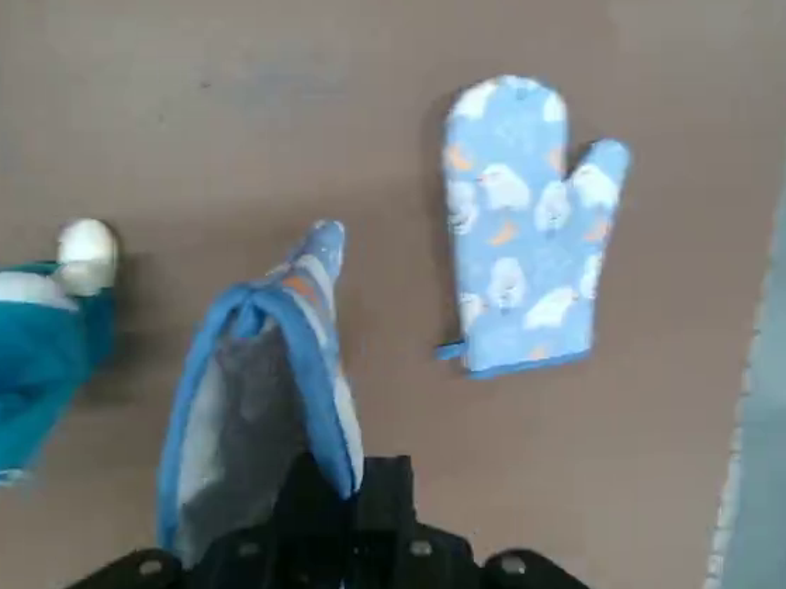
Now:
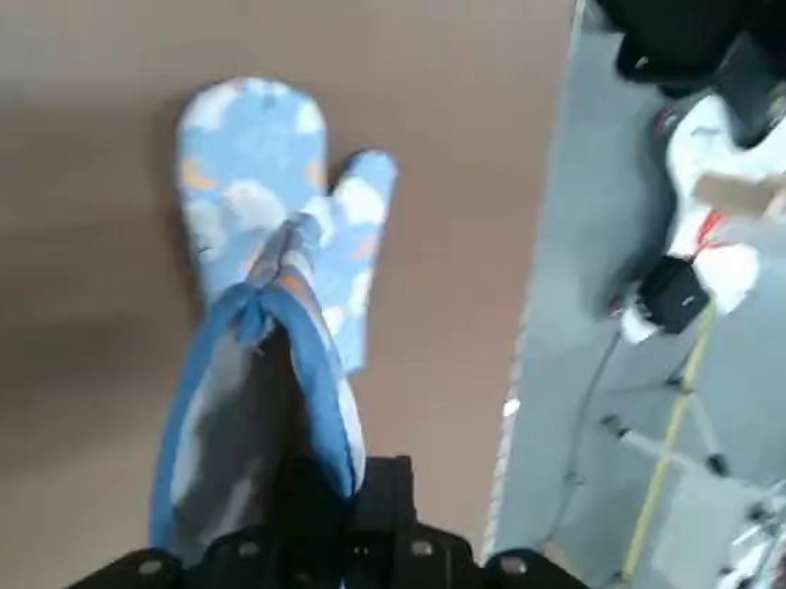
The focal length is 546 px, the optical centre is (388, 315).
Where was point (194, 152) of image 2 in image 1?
[458, 137]
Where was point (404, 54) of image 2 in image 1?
[641, 48]
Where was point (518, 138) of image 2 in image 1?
[756, 126]
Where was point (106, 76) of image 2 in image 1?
[396, 80]
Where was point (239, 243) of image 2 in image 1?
[488, 219]
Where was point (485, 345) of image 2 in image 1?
[714, 346]
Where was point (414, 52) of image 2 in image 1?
[651, 46]
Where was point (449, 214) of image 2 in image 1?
[680, 203]
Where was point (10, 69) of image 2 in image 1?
[332, 79]
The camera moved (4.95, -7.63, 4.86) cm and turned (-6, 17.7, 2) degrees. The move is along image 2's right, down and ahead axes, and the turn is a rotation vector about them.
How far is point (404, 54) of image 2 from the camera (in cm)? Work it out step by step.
In image 1: (641, 48)
Lens distortion: small
Without the rotation = (641, 48) rotated by (6, -17.7, -2) degrees = (455, -5)
Disparity in y = -5 − 54 = -59 px
Pixels from centre = -5 − 315 = -320 px
Depth = (focal length × move down − pixels from centre × move ahead) ÷ disparity = (546 × (-7.63) − (-320) × 4.86) ÷ (-59) = (-4165.98 − (-1555.2)) ÷ (-59) = -2610.78 ÷ (-59) = 44.3 cm
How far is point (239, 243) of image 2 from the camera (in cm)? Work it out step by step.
In image 1: (488, 219)
Lens distortion: small
Without the rotation = (488, 219) rotated by (6, -17.7, -2) degrees = (314, 159)
Disparity in y = 159 − 243 = -84 px
Pixels from centre = 159 − 315 = -156 px
Depth = (focal length × move down − pixels from centre × move ahead) ÷ disparity = (546 × (-7.63) − (-156) × 4.86) ÷ (-84) = (-4165.98 − (-758.16)) ÷ (-84) = -3407.82 ÷ (-84) = 40.6 cm
